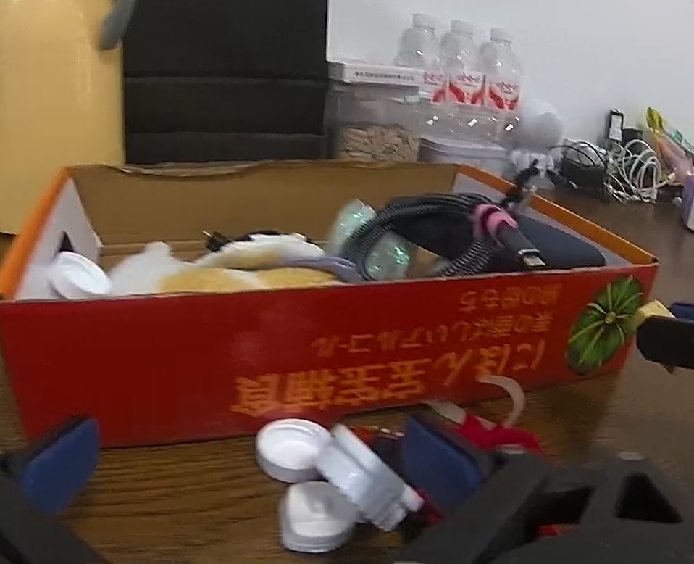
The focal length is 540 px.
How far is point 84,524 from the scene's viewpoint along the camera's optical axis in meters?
0.163

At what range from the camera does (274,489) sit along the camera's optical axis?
0.196m

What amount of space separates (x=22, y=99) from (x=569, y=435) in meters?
0.449

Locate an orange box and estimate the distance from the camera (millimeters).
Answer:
[328, 340], 209 millimeters

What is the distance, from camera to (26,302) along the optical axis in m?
0.161

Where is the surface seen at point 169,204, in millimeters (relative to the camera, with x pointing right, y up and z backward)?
(-131, 59, -388)

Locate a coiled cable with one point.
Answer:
(437,231)

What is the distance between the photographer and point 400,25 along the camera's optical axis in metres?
0.699

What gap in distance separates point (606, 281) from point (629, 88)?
805mm

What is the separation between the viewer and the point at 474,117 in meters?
0.729

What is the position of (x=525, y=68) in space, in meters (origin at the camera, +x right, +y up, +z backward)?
(0.295, 0.334, -0.785)

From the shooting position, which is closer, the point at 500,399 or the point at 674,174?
the point at 500,399

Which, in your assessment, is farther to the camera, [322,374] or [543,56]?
[543,56]

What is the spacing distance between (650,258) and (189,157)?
0.471 m

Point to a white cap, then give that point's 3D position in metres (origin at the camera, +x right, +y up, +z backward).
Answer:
(78, 275), at (-0.126, 0.004, -0.233)

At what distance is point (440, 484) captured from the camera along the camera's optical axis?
122 mm

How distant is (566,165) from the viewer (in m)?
0.809

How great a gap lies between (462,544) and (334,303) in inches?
5.40

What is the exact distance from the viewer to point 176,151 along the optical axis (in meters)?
0.563
